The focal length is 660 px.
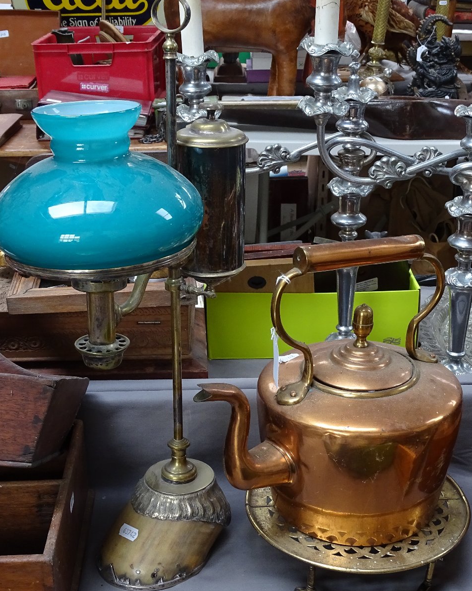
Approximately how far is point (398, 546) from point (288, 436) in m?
0.16

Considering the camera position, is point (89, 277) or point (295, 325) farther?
point (295, 325)

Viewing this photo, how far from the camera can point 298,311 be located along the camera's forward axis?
1.18 meters

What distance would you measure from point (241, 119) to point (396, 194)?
0.56 m

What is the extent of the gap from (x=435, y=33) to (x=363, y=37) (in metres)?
0.40

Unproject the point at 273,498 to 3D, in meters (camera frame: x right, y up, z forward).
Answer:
(0.04, -0.22, 0.70)

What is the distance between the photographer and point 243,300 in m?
1.18

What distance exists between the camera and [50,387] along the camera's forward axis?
0.66 metres

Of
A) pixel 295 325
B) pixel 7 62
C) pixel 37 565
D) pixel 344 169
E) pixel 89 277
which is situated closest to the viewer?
pixel 89 277

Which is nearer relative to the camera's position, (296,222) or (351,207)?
(351,207)

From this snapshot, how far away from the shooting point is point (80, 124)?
19.5 inches

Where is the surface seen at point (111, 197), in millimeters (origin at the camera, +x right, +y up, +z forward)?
(-91, 72, 479)

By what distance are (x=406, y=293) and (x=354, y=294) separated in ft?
0.48

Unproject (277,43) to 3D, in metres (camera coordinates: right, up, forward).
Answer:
(0.09, 0.56, 1.47)

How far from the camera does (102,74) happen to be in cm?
156

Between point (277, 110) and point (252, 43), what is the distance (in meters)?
0.20

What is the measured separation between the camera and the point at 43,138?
152cm

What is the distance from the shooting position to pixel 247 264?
115 cm

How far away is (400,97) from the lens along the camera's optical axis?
1387 millimetres

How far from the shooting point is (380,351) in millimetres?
670

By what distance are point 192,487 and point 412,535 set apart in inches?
9.3

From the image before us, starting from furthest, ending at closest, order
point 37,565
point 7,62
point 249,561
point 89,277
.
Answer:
point 7,62
point 249,561
point 37,565
point 89,277

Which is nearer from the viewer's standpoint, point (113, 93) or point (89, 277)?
point (89, 277)
